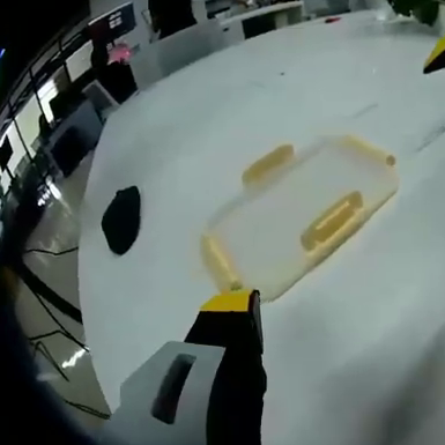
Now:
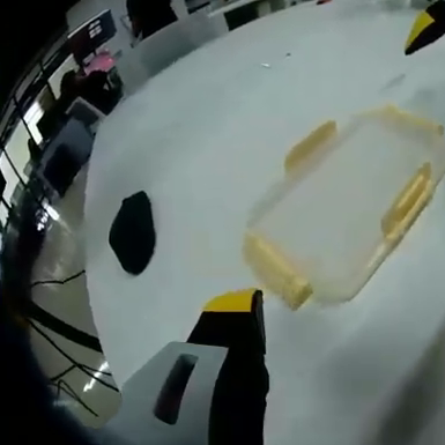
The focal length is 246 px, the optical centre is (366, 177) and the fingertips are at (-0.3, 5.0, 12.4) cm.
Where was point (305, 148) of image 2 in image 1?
[261, 168]
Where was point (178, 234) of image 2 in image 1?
[159, 226]
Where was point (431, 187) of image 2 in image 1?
[366, 212]
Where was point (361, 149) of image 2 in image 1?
[314, 172]
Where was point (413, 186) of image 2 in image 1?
[335, 212]
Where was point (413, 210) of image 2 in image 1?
[340, 232]
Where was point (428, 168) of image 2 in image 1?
[357, 196]
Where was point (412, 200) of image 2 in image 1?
[335, 224]
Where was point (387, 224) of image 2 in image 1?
[308, 242]
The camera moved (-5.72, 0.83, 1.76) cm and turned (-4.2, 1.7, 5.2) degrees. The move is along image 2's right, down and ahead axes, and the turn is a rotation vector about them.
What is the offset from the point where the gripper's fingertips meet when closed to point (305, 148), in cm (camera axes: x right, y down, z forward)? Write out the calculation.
In image 1: (261, 168)
Lens distortion: too large to triangulate
Depth by eye: about 19.9 cm
Right of the camera: about -5.1 cm
Down from the camera: about -2.4 cm
Offset = (right, down, depth) - fingertips = (-5.1, -2.4, 19.9) - (-0.3, 5.0, 12.4) = (-4.8, -7.4, 7.5) cm
If I closed now, would that point be between the fingertips? no
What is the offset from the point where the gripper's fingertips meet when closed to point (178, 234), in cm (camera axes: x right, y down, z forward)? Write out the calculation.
In image 1: (159, 226)
Lens distortion: too large to triangulate
Depth by eye: about 18.3 cm
Right of the camera: about -18.3 cm
Down from the camera: about 5.5 cm
Offset = (right, down, depth) - fingertips = (-18.3, 5.5, 18.3) - (-0.3, 5.0, 12.4) = (-18.0, 0.5, 5.9) cm
If I closed now, would that point be between the fingertips? no
